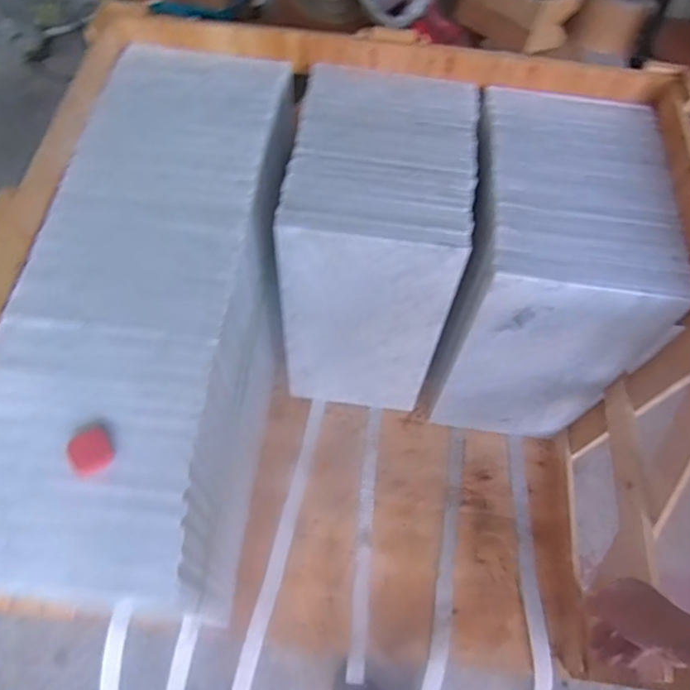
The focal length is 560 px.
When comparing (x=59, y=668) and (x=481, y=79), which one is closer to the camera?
(x=481, y=79)

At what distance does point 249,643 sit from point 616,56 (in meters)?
2.344

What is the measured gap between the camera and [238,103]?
103.2 centimetres

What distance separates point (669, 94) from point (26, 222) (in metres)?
1.101

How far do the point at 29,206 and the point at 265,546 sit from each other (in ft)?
2.754

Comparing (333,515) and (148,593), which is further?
(333,515)

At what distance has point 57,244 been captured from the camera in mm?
852

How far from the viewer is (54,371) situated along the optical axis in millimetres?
755

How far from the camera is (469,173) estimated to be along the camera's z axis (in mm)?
967

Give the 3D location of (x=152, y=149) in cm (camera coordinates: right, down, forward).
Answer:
(-32.6, -33.1, 96.3)

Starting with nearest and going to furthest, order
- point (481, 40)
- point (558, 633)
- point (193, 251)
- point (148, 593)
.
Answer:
point (148, 593), point (193, 251), point (558, 633), point (481, 40)

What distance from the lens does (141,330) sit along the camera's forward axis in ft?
2.609

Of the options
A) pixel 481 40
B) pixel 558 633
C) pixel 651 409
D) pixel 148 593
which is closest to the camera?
pixel 148 593

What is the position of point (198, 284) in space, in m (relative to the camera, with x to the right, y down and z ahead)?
(-0.217, -0.089, 0.834)

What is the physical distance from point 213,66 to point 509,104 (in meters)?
0.555

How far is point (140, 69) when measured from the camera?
1045mm

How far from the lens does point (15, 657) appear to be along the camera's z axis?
1.256 meters

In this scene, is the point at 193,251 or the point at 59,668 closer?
the point at 193,251

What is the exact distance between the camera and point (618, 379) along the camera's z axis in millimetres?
1109

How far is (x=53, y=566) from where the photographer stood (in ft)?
2.106

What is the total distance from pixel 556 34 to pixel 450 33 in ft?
1.229

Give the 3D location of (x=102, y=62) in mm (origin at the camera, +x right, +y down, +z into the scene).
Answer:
(-444, -516, 1042)

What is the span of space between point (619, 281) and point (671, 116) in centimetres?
38.0
